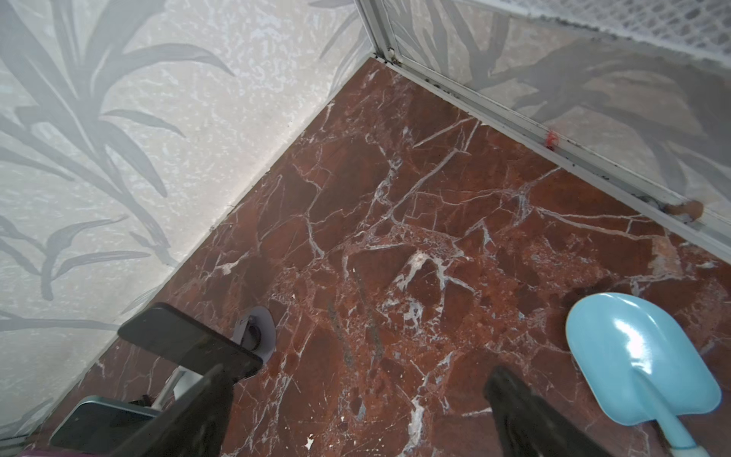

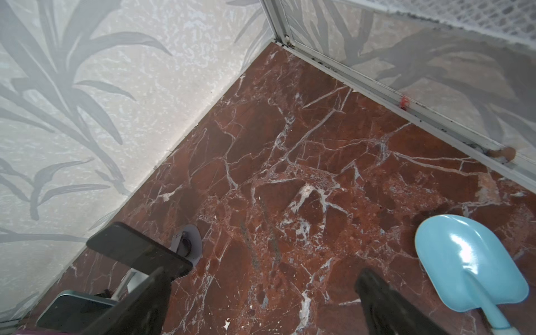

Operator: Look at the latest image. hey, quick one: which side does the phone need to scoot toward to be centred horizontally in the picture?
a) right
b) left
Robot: a
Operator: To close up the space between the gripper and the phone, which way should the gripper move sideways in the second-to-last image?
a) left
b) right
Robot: a
